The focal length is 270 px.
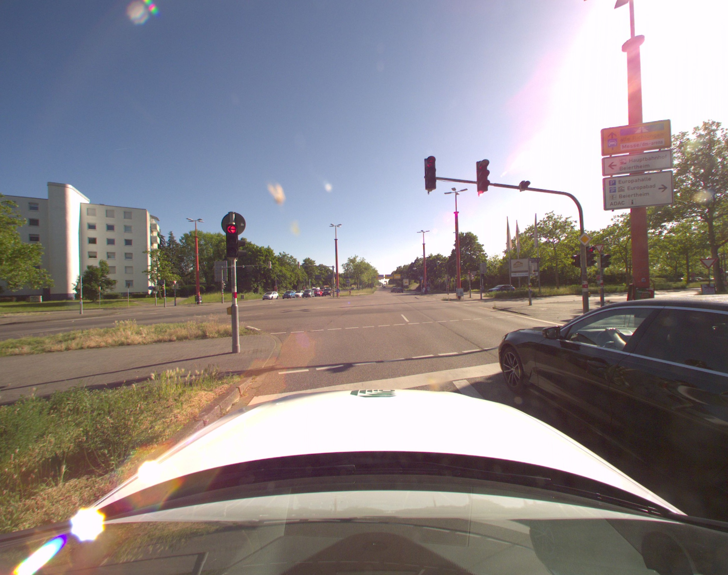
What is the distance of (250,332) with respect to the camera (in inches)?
384

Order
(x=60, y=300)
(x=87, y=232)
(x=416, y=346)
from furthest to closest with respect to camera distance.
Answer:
(x=87, y=232)
(x=60, y=300)
(x=416, y=346)

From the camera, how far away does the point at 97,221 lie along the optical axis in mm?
53186

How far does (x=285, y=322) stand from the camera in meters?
12.7

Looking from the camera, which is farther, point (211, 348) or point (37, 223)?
point (37, 223)

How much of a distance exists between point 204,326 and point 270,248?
6027 centimetres

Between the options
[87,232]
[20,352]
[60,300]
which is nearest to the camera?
[20,352]

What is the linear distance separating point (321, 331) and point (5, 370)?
7352 millimetres

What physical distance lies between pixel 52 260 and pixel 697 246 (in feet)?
282

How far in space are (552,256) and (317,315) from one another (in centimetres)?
3655

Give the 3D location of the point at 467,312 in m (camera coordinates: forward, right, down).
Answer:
(16.11, 5.84, 1.55)

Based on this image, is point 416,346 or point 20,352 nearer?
point 416,346

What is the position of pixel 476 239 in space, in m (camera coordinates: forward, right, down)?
(63.25, 24.86, -10.62)

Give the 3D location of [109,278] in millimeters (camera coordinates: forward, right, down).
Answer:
(53877, -51313, -1495)

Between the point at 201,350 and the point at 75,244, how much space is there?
217ft

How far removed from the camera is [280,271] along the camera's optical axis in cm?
7736

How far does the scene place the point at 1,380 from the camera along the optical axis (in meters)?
5.19

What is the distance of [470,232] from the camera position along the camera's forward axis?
66.7 metres

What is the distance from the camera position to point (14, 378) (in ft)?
17.2

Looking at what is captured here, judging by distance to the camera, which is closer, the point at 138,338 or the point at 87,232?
the point at 138,338

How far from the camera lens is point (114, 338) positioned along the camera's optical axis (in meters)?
8.65

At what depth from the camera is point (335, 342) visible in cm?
792

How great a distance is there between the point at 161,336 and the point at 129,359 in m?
2.71
